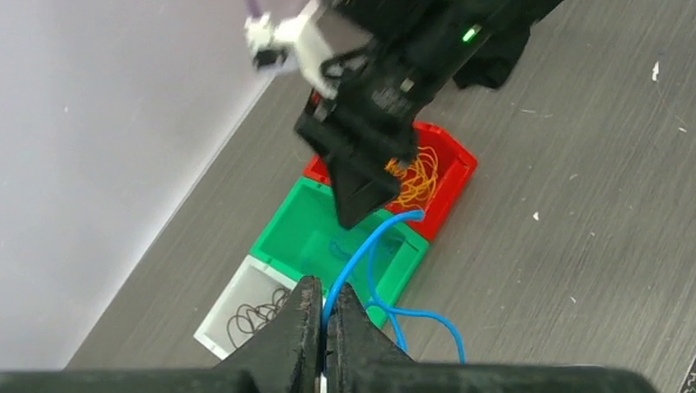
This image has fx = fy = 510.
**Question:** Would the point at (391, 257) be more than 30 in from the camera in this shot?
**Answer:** No

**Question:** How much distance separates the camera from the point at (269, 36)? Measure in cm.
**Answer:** Around 38.8 cm

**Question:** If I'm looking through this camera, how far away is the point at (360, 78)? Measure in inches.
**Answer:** Around 14.7 in

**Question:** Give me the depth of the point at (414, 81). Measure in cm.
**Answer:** Around 36.8 cm

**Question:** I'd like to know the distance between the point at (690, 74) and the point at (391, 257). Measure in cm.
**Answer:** Around 41.2 cm

